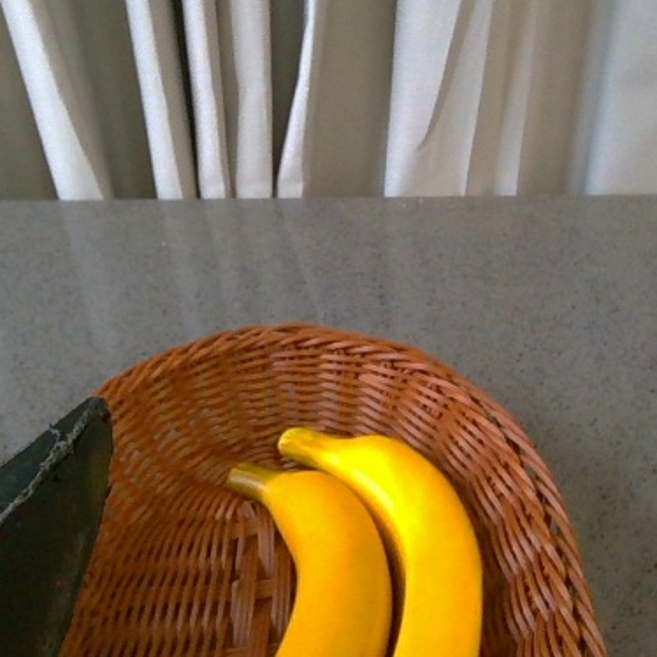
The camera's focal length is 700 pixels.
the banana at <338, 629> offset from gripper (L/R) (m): 0.010 left
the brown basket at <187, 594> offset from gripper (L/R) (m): 0.077 left
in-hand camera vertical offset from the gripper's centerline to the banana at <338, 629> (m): 0.166 down
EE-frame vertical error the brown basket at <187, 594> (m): 0.206 down
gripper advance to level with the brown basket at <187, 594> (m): 0.114
